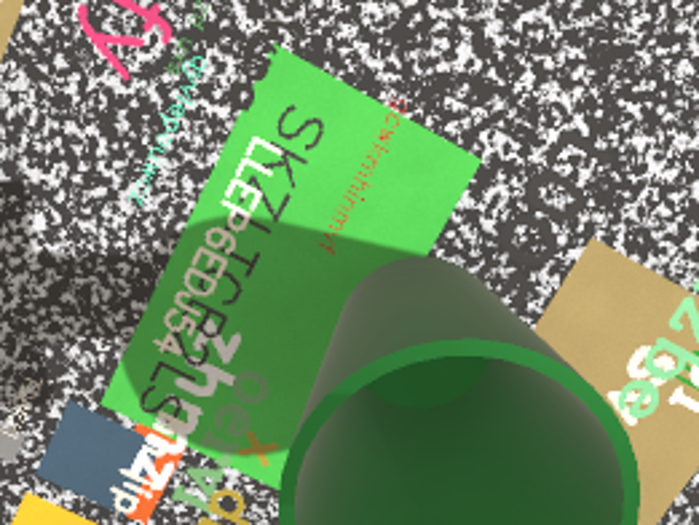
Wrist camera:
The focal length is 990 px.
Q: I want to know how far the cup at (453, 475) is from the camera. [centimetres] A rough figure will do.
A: 24
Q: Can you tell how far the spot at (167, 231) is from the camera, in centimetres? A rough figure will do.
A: 27
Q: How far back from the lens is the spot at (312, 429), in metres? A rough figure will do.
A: 0.17
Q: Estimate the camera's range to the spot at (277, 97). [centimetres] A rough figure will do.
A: 26
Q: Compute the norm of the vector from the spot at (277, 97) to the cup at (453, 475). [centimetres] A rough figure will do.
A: 11
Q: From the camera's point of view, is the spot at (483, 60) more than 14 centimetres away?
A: Yes.
